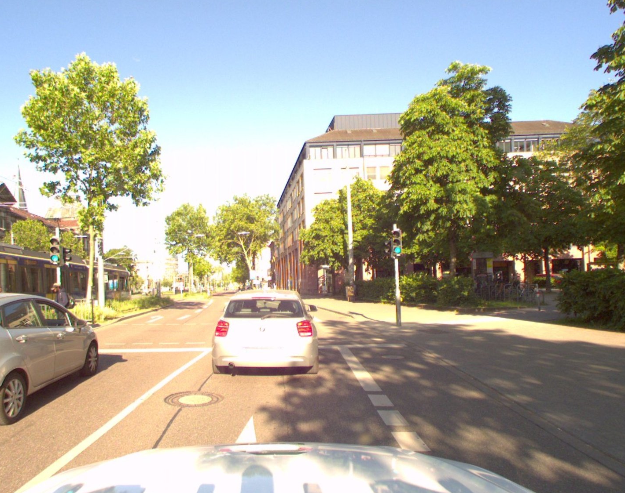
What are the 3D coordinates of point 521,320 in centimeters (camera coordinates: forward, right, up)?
(1441, 659, -241)

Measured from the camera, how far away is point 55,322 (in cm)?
617

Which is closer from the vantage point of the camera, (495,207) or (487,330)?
(487,330)

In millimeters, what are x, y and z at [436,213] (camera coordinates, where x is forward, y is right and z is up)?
(21679, 5821, 1504)

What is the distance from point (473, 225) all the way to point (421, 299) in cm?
479

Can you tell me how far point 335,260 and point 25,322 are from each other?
32.9 m

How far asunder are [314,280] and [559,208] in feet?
106

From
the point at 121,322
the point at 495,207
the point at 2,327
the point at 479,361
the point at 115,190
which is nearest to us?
the point at 2,327

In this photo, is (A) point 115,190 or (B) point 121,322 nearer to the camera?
(B) point 121,322

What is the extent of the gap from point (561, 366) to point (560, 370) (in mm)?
419

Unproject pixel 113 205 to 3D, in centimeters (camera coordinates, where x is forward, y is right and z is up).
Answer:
(1855, -907, 182)

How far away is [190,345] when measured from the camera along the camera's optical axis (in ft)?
33.6

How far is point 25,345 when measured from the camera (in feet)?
15.1

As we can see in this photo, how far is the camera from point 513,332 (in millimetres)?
11839

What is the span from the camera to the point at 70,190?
53.0 ft

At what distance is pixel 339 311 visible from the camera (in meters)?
22.6

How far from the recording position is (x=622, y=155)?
11821mm

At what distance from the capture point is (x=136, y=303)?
2935cm

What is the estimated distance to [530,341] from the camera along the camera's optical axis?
33.9 ft

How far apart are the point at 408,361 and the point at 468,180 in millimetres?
14184

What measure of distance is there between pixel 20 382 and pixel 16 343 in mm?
443

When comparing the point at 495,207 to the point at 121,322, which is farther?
the point at 495,207

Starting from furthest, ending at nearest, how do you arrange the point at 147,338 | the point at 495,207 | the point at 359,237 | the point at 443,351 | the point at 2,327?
the point at 359,237 > the point at 495,207 > the point at 147,338 > the point at 443,351 > the point at 2,327
